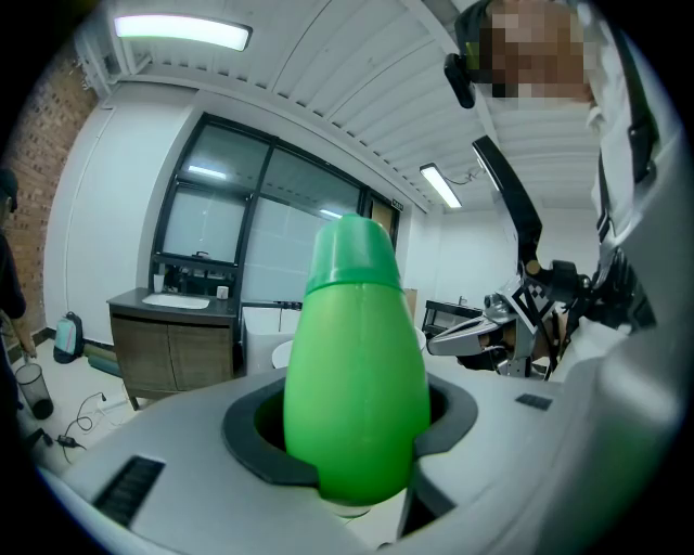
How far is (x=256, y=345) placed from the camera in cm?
104.7

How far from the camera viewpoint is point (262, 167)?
62.02 inches

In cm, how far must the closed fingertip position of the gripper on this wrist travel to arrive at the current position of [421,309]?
347.8

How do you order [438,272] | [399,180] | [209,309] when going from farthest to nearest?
1. [438,272]
2. [399,180]
3. [209,309]

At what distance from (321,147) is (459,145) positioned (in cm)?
174.9

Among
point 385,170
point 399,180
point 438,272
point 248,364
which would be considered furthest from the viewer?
point 438,272

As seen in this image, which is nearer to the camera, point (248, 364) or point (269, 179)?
point (248, 364)

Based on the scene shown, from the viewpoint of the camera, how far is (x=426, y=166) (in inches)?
61.34

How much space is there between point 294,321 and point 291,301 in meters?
0.294

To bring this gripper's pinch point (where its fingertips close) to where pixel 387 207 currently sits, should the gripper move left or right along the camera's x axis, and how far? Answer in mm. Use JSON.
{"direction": "right", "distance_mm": 740}

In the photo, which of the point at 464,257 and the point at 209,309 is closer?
the point at 209,309

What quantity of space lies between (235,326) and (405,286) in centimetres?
269.5

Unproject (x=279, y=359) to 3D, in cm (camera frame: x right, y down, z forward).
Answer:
(-42.3, 51.8, 89.9)

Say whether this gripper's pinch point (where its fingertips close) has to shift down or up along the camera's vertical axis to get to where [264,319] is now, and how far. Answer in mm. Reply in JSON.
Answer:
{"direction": "down", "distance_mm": 420}

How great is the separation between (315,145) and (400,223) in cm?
206.5

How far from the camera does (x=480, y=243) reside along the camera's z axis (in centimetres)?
251.8

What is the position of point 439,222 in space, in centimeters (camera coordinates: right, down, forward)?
(189.3, -108.8, 306.0)

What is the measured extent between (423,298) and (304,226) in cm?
264.5

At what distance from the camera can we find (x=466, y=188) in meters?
2.223

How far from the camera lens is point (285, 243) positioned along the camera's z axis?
74.54 inches

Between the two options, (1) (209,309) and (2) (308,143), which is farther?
(2) (308,143)

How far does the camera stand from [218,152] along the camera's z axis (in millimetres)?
1274

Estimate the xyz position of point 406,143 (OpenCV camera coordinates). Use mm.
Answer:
(757, -1728, 1745)

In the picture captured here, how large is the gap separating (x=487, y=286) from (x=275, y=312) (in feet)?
10.936

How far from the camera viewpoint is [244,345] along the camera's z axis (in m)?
1.195

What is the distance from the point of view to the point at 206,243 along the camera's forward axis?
134.5 cm

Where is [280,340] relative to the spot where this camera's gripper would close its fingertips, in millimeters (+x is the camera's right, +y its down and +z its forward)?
(-520, 444, 1027)
